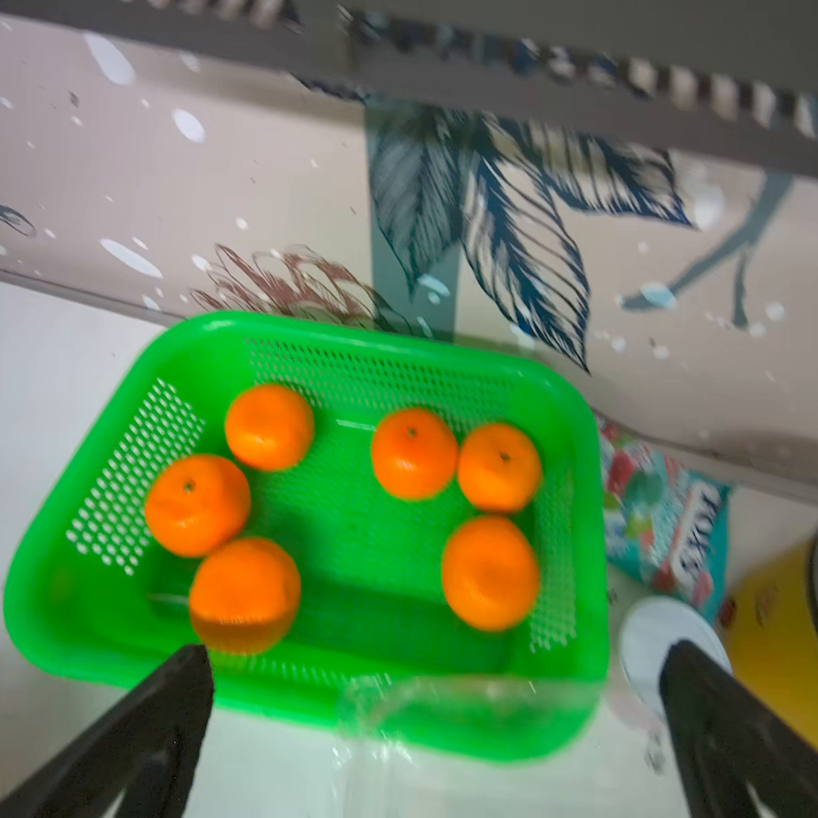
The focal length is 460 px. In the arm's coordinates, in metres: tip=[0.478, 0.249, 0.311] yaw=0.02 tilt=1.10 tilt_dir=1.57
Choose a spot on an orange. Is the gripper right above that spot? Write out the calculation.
Orange: pixel (489, 560)
Spot straight below the gripper: (422, 731)
Gap right in the picture ≈ 0.047 m
Gap up in the picture ≈ 0.100 m
Picture right, in the arm's axes = (cos(yaw), sin(yaw)) = (cos(0.02), sin(0.02)) = (1.000, 0.020)
Picture up, in the arm's axes = (-sin(yaw), cos(yaw)) = (-0.020, 1.000)
Move = gap right × picture right + gap up × picture up = 0.047 × (1.000, 0.020) + 0.100 × (-0.020, 1.000) = (0.045, 0.101) m
Goal = tip + move = (0.478, 0.249) + (0.045, 0.101) = (0.523, 0.350) m
Length of the move = √(0.045² + 0.101²) = 0.111 m
Lined up (within 0.02 m)? 0.111 ≥ 0.02, so no
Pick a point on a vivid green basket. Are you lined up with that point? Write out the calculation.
Vivid green basket: pixel (97, 586)
Spot straight below the gripper: (422, 731)
Gap right in the picture ≈ -0.232 m
Gap up in the picture ≈ 0.080 m
Picture right, in the arm's axes = (cos(yaw), sin(yaw)) = (cos(0.02), sin(0.02)) = (1.000, 0.020)
Picture up, in the arm's axes = (-sin(yaw), cos(yaw)) = (-0.020, 1.000)
Move = gap right × picture right + gap up × picture up = -0.232 × (1.000, 0.020) + 0.080 × (-0.020, 1.000) = (-0.234, 0.075) m
Goal = tip + move = (0.478, 0.249) + (-0.234, 0.075) = (0.244, 0.324) m
Length of the move = √((-0.234)² + 0.075²) = 0.246 m
Lined up (within 0.02 m)? 0.246 ≥ 0.02, so no
